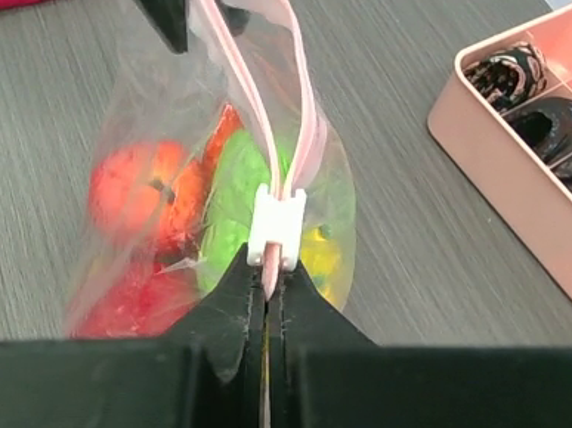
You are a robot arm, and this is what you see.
I'd like the distance from the camera to the surface at (571, 390). In centimetres, please. Roughly is fine. Answer in JSON. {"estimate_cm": 3}
So how far is the white slider at (278, 225) from the surface at (330, 90), in centimetres? Roughly is fine. Answer in JSON. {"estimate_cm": 44}
Which sits further from the lens, the white slider at (278, 225) or the surface at (521, 124)? Answer in JSON. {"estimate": "surface at (521, 124)"}
In this picture, how far from the camera is the surface at (330, 90), in centimetres? Roughly is fine. Answer in JSON. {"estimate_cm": 55}
Tell me how far into the scene the surface at (15, 53) sits, measured from the camera. In centimetres, please. Roughly is fine. Answer in JSON. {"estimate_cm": 49}
What's the depth of the surface at (333, 83) in this frame, in centimetres? Roughly is fine. Answer in JSON. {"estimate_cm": 56}
Where along the depth axis is the surface at (404, 163), counting from the camera, in centimetres? Roughly is fine. Answer in JSON. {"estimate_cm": 53}
Tell me the distance between the surface at (521, 124) and the surface at (506, 52). In centimetres, please. Roughly is fine. Answer in JSON. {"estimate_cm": 7}
